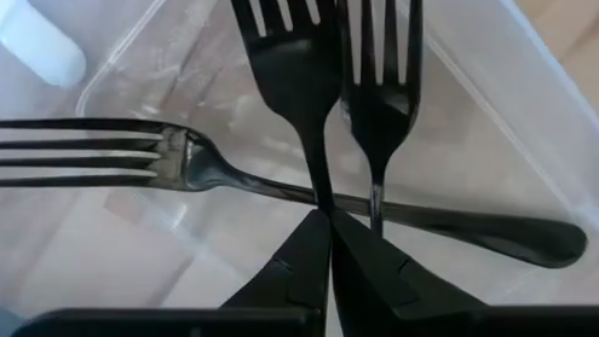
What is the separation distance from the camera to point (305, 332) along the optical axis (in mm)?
35

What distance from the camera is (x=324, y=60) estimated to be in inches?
4.09

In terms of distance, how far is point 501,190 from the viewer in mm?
139

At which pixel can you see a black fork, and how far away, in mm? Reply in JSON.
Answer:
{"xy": [293, 48], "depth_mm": 103}

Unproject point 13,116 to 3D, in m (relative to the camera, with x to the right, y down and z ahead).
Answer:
(-0.104, -0.019, 0.140)

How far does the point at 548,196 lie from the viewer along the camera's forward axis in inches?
5.48

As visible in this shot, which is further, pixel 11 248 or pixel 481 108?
pixel 11 248

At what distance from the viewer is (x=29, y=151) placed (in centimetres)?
14.5

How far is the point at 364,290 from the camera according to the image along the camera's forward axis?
7.2 cm

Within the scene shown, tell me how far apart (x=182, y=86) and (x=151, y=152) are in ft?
0.087

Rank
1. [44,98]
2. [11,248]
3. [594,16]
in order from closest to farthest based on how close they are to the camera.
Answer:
[594,16] < [44,98] < [11,248]

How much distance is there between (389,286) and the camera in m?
0.065

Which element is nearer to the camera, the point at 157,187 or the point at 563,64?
the point at 563,64

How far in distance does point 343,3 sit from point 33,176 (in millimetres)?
133

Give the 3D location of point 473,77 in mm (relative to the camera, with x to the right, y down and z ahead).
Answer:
(55, -29, 124)

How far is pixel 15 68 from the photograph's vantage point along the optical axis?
0.434 feet

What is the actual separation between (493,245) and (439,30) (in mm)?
81

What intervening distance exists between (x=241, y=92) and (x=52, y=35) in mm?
64
